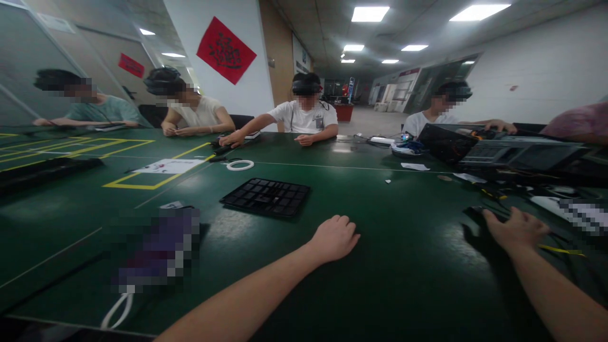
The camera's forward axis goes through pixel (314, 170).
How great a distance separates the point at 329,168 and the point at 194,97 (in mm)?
1178

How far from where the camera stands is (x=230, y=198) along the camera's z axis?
0.449 meters

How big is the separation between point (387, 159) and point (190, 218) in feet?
2.807

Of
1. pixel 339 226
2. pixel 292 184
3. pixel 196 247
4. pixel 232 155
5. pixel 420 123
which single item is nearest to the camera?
pixel 339 226

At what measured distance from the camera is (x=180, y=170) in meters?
0.635

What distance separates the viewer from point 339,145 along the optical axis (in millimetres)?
960

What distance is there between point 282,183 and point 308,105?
3.206ft

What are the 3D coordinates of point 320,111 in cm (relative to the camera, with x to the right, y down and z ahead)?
(4.8, -62.5, 117.6)

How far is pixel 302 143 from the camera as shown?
0.869 metres

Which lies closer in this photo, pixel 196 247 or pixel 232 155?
pixel 196 247

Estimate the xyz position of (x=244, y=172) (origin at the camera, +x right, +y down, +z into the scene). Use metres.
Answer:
(-0.296, 0.014, 0.621)

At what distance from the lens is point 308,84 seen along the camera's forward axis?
3.011 feet

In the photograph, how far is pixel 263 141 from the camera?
1.049 m

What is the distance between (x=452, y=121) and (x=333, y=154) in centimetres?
132.0

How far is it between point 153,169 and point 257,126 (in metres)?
0.600

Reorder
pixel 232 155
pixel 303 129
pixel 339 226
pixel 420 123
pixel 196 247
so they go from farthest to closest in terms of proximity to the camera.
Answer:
pixel 420 123
pixel 303 129
pixel 232 155
pixel 196 247
pixel 339 226

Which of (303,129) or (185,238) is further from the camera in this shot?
(303,129)

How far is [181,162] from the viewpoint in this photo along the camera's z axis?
70.6 cm

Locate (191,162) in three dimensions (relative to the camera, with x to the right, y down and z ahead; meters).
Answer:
(-0.592, -0.053, 0.711)

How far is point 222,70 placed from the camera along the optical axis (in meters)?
2.518

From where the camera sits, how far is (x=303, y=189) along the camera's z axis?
0.497 m

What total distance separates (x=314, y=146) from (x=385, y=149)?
0.445 metres

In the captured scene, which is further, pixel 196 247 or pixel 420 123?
pixel 420 123
